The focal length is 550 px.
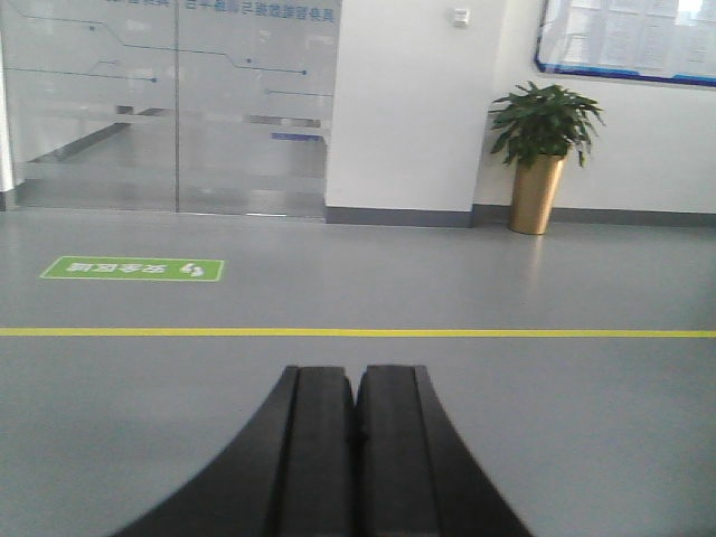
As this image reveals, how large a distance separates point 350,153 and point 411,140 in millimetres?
374

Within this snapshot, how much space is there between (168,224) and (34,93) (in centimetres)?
101.2

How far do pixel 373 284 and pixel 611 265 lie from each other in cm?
144.4

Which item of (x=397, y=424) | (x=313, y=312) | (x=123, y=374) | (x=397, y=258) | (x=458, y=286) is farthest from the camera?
(x=397, y=258)

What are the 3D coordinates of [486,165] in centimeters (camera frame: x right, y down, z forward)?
(88.8, -51.3, 356.8)

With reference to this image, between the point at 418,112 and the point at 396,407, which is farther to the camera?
the point at 418,112

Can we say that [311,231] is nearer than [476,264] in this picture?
No

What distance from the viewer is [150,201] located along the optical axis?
3.249 metres

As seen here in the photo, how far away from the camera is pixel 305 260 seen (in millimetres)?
2747

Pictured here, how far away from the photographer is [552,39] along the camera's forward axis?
3.470 meters

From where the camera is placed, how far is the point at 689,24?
356.1cm

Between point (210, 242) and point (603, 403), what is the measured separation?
1.973 m

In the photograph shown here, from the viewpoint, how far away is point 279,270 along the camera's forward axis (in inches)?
101.87

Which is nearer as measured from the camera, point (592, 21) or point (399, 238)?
point (399, 238)

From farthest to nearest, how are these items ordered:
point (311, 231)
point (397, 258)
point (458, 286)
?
point (311, 231), point (397, 258), point (458, 286)

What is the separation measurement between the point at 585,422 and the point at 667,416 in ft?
0.942

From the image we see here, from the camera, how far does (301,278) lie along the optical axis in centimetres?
252.2

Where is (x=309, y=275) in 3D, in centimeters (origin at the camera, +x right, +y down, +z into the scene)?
(-18.8, 15.0, 256.0)

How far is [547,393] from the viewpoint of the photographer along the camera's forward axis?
5.864ft

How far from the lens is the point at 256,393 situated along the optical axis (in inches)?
65.00

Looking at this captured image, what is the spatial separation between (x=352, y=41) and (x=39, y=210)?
2.041m

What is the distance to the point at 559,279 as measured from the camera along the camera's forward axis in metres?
2.783

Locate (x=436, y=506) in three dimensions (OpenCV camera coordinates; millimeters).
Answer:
(15, 45, 93)
